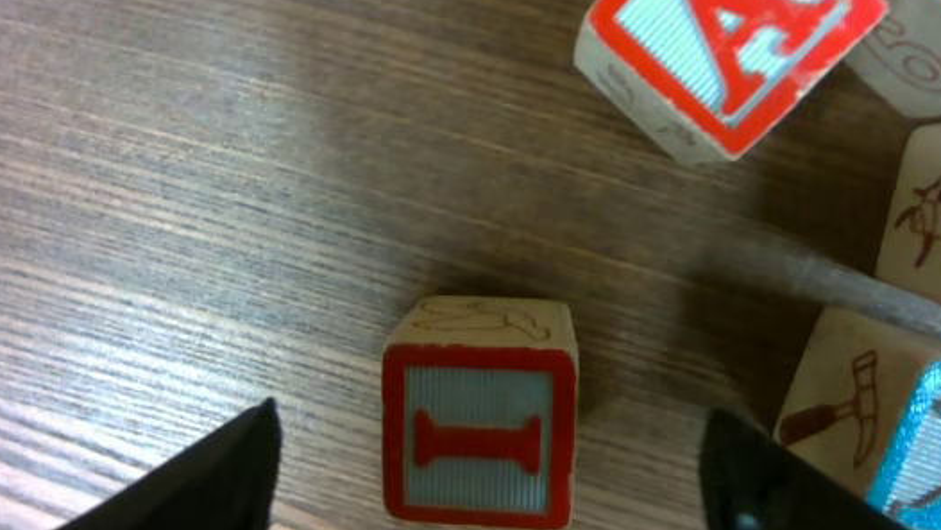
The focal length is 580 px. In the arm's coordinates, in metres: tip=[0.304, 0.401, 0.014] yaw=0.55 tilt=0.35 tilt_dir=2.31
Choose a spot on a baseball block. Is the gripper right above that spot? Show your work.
Baseball block: at (482, 357)
Where the gripper would land: (488, 437)
Error right in the picture ≈ 0.000 m
Error up in the picture ≈ 0.017 m
Picture right, in the arm's axes = (cos(yaw), sin(yaw)) = (cos(0.55), sin(0.55)) = (0.853, 0.523)
Picture up, in the arm's axes = (-sin(yaw), cos(yaw)) = (-0.523, 0.853)
Move = error right · picture right + error up · picture up = 0.000 · (0.853, 0.523) + 0.017 · (-0.523, 0.853) = (-0.009, 0.015) m
Target = tip + move = (0.304, 0.401) + (-0.009, 0.015) = (0.295, 0.416) m
Distance to move = √((-0.009)² + 0.015²) = 0.017 m
Lined up (within 0.02 m)? 0.017 < 0.02, so yes
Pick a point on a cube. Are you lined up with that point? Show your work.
Cube: at (739, 4)
Where the gripper would land: (488, 437)
Error right in the picture ≈ 0.034 m
Error up in the picture ≈ 0.066 m
Picture right, in the arm's axes = (cos(yaw), sin(yaw)) = (cos(0.55), sin(0.55)) = (0.853, 0.523)
Picture up, in the arm's axes = (-sin(yaw), cos(yaw)) = (-0.523, 0.853)
Move = error right · picture right + error up · picture up = 0.034 · (0.853, 0.523) + 0.066 · (-0.523, 0.853) = (-0.006, 0.074) m
Target = tip + move = (0.304, 0.401) + (-0.006, 0.074) = (0.298, 0.475) m
Distance to move = √((-0.006)² + 0.074²) = 0.074 m
Lined up (within 0.02 m)? 0.074 ≥ 0.02, so no
